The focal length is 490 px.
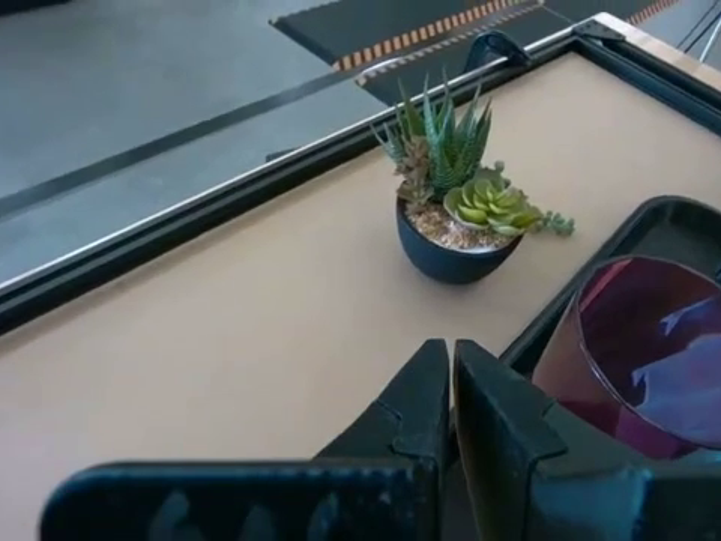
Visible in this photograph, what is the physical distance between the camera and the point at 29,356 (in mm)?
348

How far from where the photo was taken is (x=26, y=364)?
344 millimetres

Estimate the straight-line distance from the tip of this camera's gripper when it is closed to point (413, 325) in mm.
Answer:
280

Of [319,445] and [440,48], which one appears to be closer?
[319,445]

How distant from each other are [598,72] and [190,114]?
5.719 ft

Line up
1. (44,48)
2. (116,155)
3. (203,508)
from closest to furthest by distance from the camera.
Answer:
(203,508) < (116,155) < (44,48)

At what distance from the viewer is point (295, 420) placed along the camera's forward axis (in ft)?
1.093

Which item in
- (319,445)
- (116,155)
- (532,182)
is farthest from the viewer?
(116,155)

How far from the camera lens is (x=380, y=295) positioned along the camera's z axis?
402mm

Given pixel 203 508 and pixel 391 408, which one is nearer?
pixel 203 508

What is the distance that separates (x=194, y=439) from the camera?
321 millimetres

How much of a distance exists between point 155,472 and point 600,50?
835 millimetres

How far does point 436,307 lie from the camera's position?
39.9 cm

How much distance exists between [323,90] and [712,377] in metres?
2.258

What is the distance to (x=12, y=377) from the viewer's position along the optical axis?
0.339 meters

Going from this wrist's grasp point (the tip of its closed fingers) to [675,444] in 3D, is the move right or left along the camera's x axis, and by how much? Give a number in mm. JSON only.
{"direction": "right", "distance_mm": 95}

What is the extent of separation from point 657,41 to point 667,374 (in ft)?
2.529

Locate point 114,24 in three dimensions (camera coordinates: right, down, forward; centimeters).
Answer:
(-114.2, -115.1, 239.1)

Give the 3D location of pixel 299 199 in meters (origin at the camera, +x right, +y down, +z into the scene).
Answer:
(-0.055, -0.066, 0.460)

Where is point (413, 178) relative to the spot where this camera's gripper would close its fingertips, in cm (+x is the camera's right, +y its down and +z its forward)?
(2.1, -9.1, 26.3)

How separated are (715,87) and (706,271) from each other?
36.8cm

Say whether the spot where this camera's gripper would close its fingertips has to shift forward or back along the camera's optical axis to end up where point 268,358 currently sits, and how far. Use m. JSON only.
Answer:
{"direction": "forward", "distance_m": 0.251}

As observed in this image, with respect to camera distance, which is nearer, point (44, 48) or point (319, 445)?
point (319, 445)

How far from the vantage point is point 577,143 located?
1.888 ft

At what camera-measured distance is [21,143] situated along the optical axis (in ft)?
6.007

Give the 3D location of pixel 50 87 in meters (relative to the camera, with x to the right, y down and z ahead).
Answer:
(-1.223, -0.725, 2.049)

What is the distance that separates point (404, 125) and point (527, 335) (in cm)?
19.2
